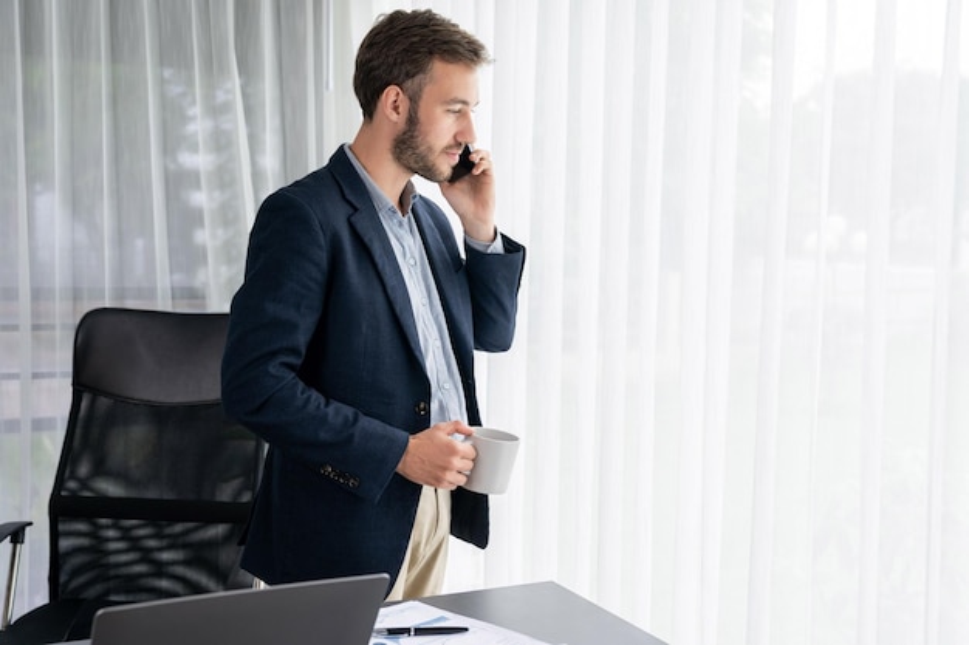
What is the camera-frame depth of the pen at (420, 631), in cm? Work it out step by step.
Edges: (373, 632), (468, 630)
Actual size parallel to the image plane ≈ 11.8 cm
Apparent size = √((468 - 373)² + (632 - 630)²) = 95 px
Focal length ≈ 1000 px
Depth = focal length · actual size / apparent size = 1000 · 11.8 / 95 = 124.2 cm
